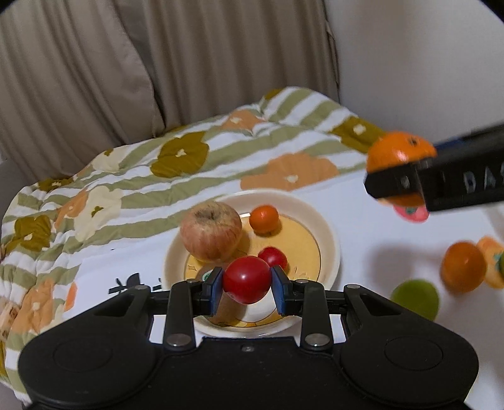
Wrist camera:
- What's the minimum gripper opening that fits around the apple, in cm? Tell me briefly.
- Maybe 6.6 cm.
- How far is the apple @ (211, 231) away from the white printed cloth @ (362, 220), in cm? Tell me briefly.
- It's about 19.3 cm.
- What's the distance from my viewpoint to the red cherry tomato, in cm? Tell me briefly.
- 13.2 cm from the camera.
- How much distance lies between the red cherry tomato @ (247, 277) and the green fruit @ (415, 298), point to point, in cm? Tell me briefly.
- 14.7 cm
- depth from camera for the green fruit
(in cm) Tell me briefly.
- It's about 15.2 cm away.
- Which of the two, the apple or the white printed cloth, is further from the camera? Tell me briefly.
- Farther: the white printed cloth
